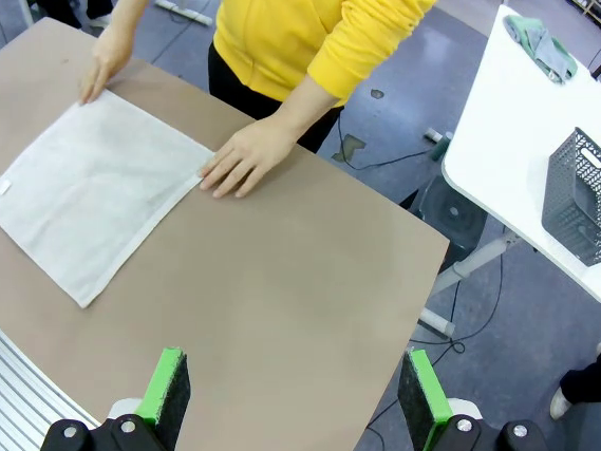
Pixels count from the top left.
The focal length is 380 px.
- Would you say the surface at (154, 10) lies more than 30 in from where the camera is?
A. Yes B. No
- A.
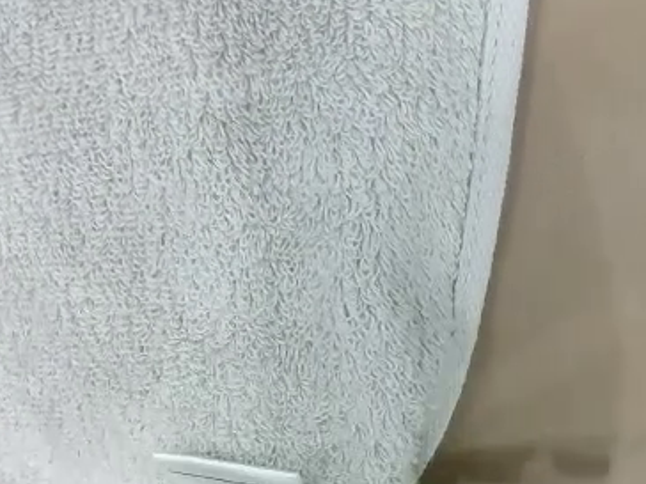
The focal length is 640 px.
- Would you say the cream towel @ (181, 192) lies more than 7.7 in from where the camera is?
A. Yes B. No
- B.
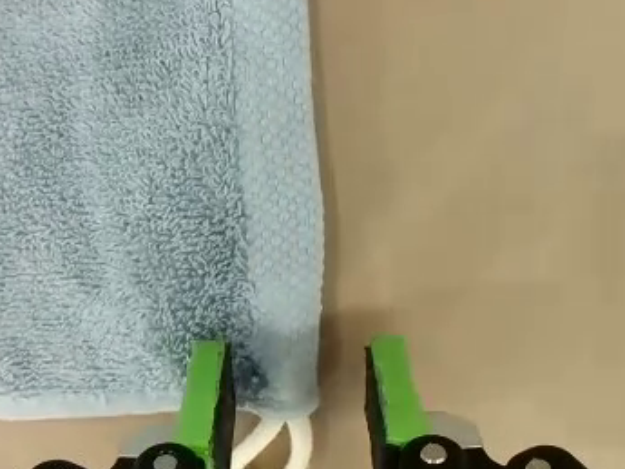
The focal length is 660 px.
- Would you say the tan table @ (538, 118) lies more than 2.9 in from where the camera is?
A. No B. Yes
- B.
